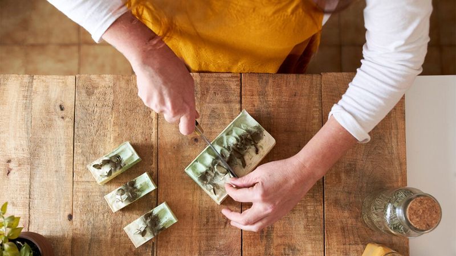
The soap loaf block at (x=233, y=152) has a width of 8.6 cm.
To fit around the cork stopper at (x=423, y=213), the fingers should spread 5.6 cm.
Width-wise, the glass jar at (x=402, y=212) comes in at 8.0 cm.
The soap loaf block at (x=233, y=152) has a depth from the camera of 90.0 cm.
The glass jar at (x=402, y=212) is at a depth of 80.3 cm.
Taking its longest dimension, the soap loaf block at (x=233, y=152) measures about 15.4 cm.
